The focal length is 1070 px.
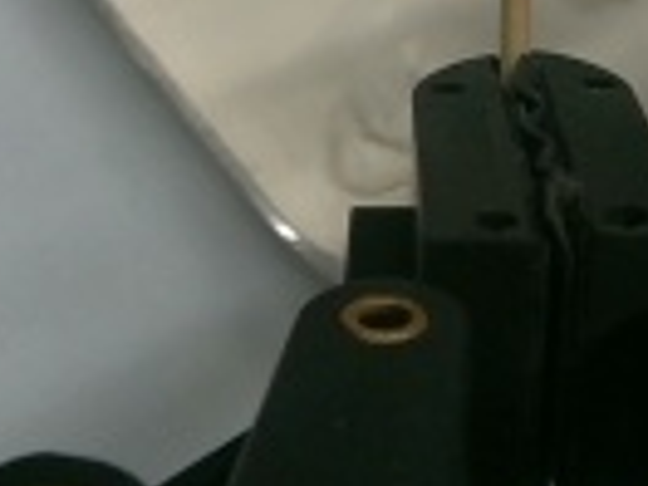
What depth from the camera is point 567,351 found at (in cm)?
7.9

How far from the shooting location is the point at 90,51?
22.5cm

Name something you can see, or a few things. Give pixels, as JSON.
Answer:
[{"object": "thin wooden skewer", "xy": [513, 7]}]

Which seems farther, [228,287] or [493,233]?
[228,287]

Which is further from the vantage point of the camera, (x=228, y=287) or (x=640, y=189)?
(x=228, y=287)

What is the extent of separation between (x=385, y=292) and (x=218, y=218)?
13.1 centimetres

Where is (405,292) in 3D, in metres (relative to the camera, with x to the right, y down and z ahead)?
(0.006, 0.003, 0.076)

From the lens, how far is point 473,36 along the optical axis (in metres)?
0.233

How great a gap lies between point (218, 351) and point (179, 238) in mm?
24

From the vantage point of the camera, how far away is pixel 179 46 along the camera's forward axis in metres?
0.226

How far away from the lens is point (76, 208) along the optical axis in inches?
8.02

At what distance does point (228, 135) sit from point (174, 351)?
0.047 meters

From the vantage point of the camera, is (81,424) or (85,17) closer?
(81,424)

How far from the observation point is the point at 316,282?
0.198m

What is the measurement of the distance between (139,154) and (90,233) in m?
0.020

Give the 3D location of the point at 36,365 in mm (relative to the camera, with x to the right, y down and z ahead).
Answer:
(-48, 20, 187)

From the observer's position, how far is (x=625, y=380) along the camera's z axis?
7.8 cm

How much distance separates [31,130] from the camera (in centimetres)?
21.3
